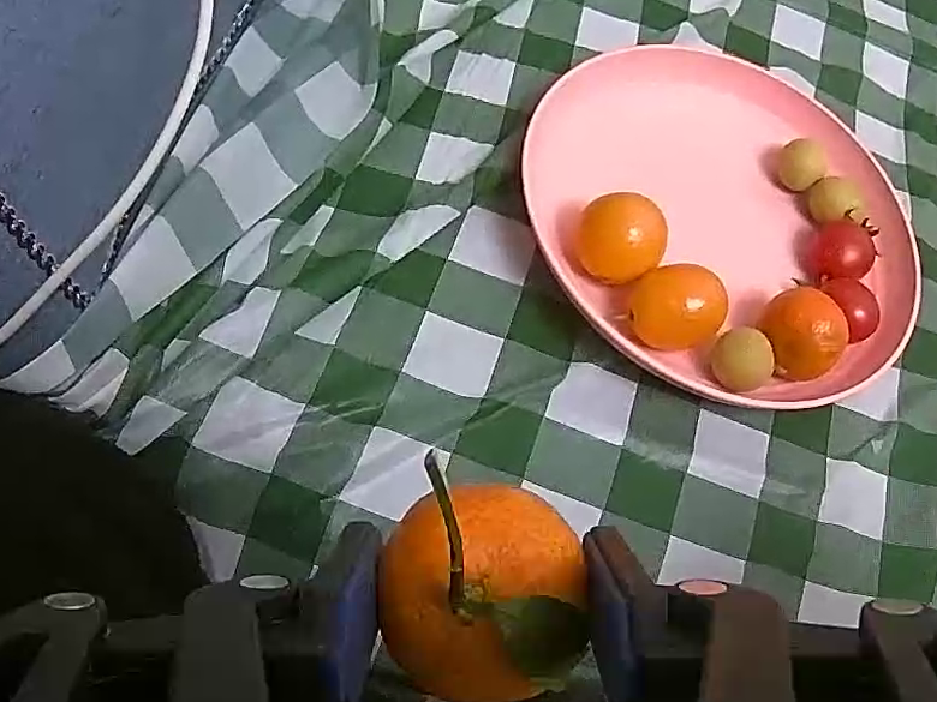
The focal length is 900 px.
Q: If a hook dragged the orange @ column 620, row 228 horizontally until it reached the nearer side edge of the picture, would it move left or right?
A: Right
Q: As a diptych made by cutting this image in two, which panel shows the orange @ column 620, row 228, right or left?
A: Right
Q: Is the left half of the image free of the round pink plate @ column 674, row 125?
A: Yes
